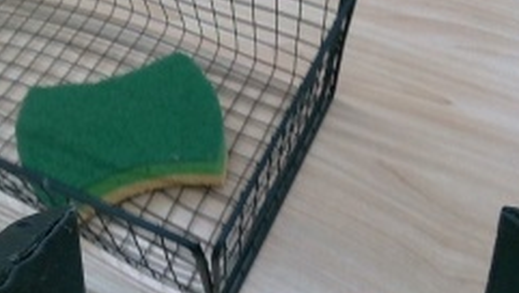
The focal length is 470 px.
Question: Hooking the green sponge and towing it leftward across the picture would take it which way, away from the centre or toward the centre?
Answer: Away from the centre

Question: Is the horizontal gap from the green sponge to the right edge bigger than half the image width?
Answer: Yes

